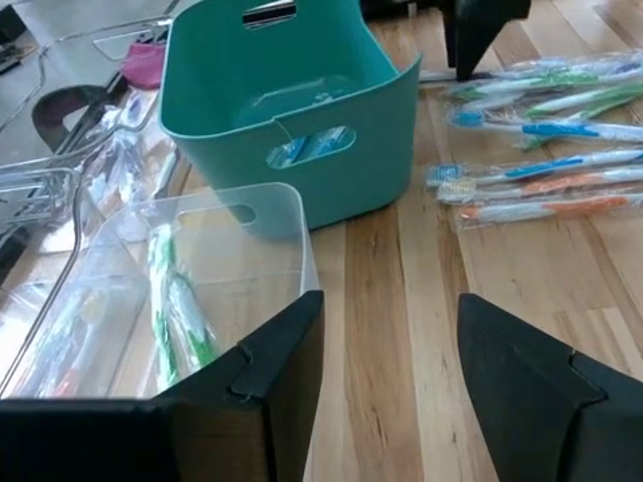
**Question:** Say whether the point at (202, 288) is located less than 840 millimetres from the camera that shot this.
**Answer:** Yes

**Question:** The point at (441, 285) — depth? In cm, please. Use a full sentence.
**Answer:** Relative to the camera, the point at (441, 285) sits at a depth of 30.7 centimetres.

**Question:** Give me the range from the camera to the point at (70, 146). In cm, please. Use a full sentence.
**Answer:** The range from the camera to the point at (70, 146) is 52.4 centimetres.

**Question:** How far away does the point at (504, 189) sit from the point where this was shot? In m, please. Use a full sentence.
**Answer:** Measured from the camera, the point at (504, 189) is 0.351 metres away.

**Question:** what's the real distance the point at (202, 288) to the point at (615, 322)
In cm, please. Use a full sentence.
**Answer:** Between the point at (202, 288) and the point at (615, 322), the distance is 29.9 centimetres.

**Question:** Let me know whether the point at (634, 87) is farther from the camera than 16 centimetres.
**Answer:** Yes

